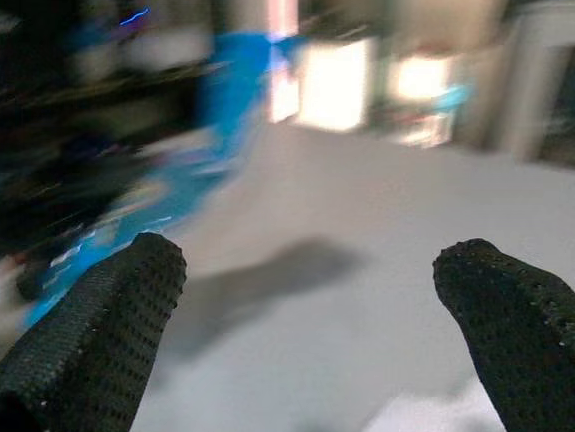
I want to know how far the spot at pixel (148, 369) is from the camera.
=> approximately 8.2 cm
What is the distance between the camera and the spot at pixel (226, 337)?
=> approximately 26.2 cm
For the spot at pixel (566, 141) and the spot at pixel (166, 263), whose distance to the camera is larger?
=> the spot at pixel (566, 141)
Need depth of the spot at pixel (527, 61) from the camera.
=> approximately 87.2 cm
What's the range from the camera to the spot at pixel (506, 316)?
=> approximately 7.7 cm
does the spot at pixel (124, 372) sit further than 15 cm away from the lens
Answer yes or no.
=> no
